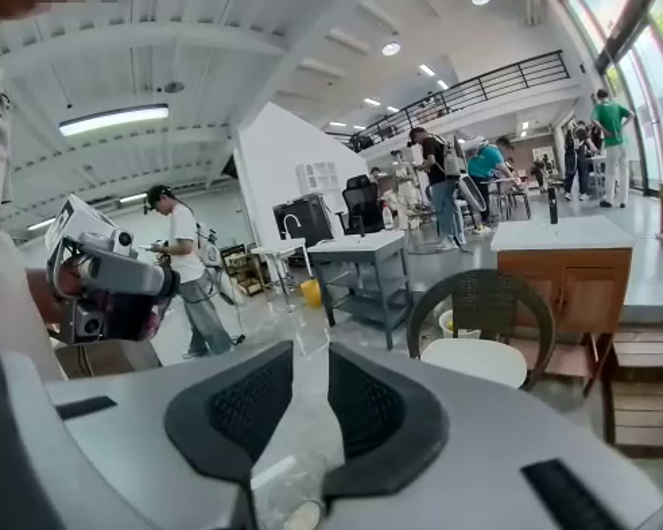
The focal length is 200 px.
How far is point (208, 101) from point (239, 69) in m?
0.707

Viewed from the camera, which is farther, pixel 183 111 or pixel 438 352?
pixel 183 111

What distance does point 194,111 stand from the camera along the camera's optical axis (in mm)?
1958

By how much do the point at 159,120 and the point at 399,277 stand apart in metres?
3.499

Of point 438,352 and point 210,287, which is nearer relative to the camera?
point 438,352

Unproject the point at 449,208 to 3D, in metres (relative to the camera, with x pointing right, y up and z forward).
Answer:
(1.337, 0.612, 2.089)

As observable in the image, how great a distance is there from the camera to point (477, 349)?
73.9 cm

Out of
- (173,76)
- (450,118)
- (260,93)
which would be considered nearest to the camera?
(173,76)

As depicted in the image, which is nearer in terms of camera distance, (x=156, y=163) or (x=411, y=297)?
(x=411, y=297)

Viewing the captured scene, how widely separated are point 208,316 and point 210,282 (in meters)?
0.288

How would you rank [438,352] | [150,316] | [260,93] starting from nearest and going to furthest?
[150,316], [438,352], [260,93]

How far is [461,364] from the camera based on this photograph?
0.708 m

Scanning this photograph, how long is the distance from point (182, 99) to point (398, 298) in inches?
129.45

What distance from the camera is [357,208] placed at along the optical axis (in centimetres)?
289.3

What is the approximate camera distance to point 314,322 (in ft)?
6.750

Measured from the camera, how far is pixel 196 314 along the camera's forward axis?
4.816 ft

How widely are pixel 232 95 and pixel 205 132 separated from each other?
95.1cm

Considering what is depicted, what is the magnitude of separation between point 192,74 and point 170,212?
159.7cm

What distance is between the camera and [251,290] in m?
3.308

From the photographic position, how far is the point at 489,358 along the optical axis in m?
0.674

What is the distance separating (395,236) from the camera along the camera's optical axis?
1446 millimetres

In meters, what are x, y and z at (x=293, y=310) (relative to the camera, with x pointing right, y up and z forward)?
(-0.458, -0.559, 2.417)

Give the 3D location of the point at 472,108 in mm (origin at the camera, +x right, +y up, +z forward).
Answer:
(4404, 4583, 4517)
